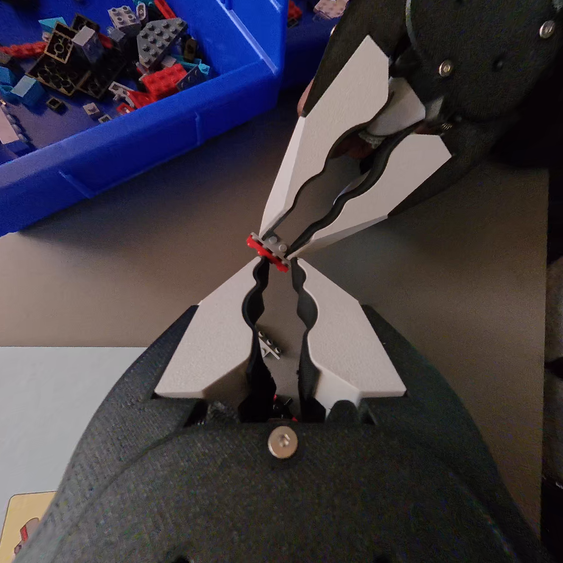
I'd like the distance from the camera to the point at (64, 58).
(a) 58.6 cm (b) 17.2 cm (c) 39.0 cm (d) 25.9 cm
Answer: b
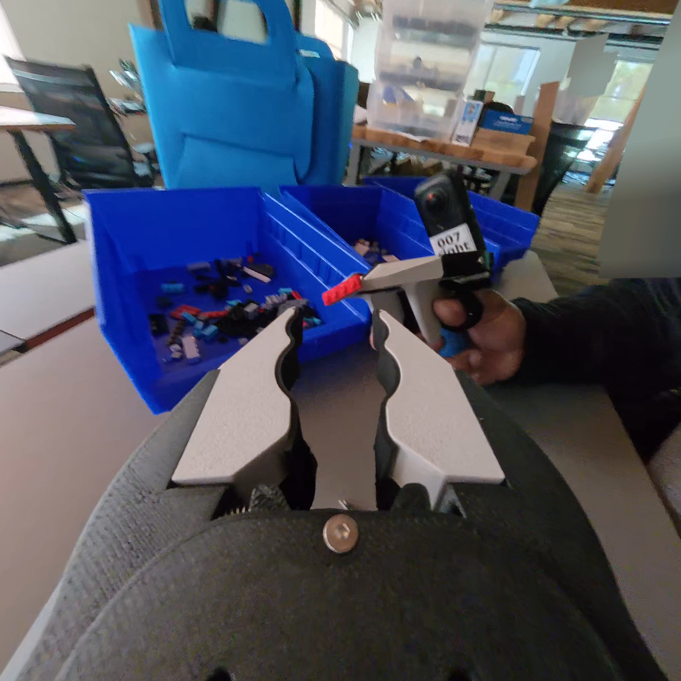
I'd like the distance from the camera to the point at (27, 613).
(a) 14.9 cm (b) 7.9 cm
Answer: a
